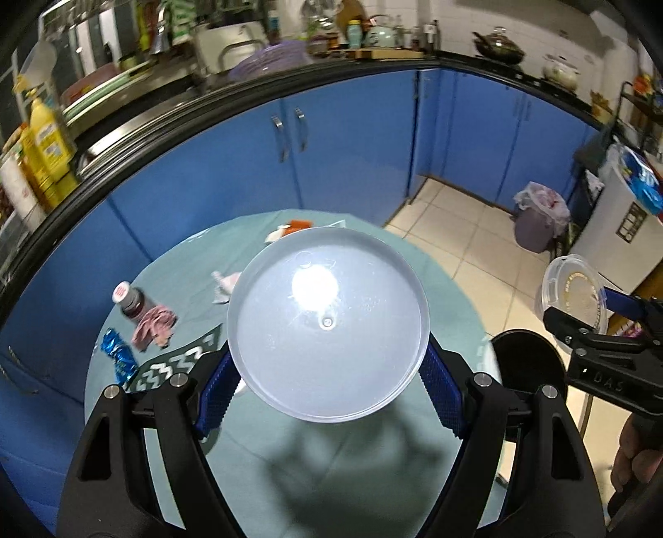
what depth is the teal tablecloth located at x=332, y=464 at 181 mm
How far does the camera sit from the blue paper bowl located at x=327, y=327? 96 mm
Estimate how far from the lens the surface at x=200, y=468 is. 40 mm
The blue foil wrapper located at x=120, y=358 vs the surface at x=292, y=262: is the first one nearer the camera? no
Length of the straight line joining the teal tablecloth located at x=332, y=464 and the blue paper bowl located at x=327, y=327? 178 mm
what is distance of the surface at x=218, y=408 to the camera 74 mm
Depth-wise, how much farther is the surface at x=483, y=304 than the surface at x=395, y=239? 569 mm
Less than 1900 mm between the lens and the surface at x=455, y=129? yes
